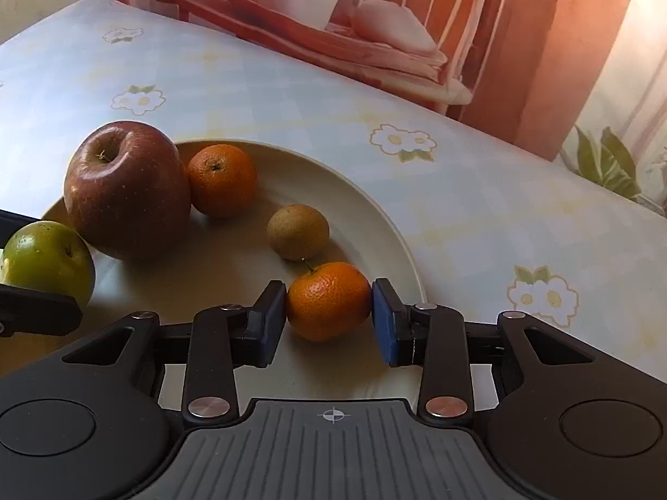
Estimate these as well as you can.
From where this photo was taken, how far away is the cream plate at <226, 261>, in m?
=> 0.192 m.
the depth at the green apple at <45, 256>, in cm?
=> 13.3 cm.
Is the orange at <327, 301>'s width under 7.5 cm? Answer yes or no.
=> Yes.
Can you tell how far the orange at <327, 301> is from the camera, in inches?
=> 5.3 in.
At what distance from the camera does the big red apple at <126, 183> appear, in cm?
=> 15.1 cm.
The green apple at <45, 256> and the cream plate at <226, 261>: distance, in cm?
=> 8.7 cm.
